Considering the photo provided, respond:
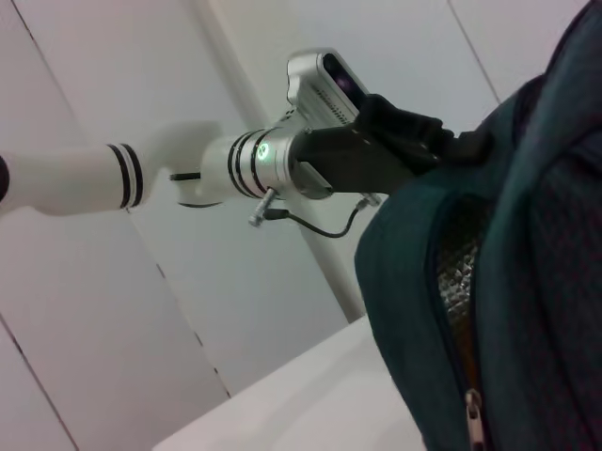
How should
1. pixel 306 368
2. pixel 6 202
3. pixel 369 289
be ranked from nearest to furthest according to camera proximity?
pixel 369 289 < pixel 6 202 < pixel 306 368

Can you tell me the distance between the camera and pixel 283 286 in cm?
136.3

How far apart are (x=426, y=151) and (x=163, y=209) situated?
43.21 inches

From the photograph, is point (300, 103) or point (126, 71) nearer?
point (300, 103)

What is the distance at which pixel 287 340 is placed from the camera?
1.357m

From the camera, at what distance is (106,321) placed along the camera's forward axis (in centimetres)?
132.5

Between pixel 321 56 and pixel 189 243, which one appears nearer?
pixel 321 56

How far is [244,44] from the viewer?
1223 millimetres

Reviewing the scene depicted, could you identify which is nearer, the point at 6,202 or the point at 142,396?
the point at 6,202

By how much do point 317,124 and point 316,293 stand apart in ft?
3.018

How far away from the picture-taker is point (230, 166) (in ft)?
1.572

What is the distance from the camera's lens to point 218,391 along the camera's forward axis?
134.1 cm

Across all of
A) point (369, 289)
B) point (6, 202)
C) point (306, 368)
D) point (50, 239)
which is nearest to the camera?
point (369, 289)

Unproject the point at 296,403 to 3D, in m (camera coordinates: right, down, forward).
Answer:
(-0.011, 0.183, 0.591)

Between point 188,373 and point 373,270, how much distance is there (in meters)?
1.145

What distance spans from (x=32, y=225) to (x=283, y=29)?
733mm

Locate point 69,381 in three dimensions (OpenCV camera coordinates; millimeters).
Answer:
(-537, 349, 1295)

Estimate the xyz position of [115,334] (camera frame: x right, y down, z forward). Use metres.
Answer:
(-0.444, 0.247, 1.325)

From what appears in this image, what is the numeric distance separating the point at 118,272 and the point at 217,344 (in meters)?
0.286

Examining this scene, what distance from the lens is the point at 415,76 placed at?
2.615 feet

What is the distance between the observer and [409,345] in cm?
26.2

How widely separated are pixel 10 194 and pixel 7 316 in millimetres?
995

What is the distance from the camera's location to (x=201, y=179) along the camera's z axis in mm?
520
